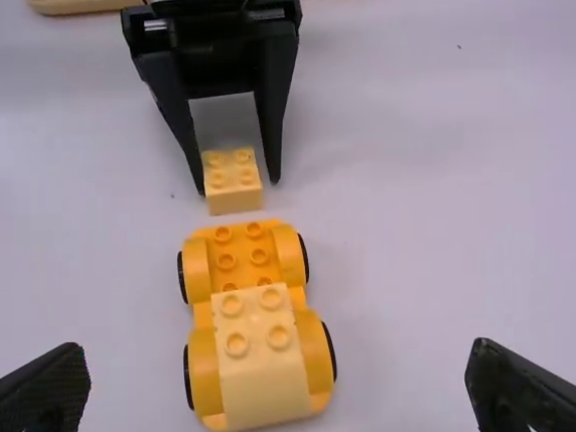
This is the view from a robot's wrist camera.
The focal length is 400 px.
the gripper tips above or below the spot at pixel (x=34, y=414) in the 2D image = above
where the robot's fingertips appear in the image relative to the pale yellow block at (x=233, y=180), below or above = below
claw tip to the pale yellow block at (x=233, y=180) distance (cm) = 14
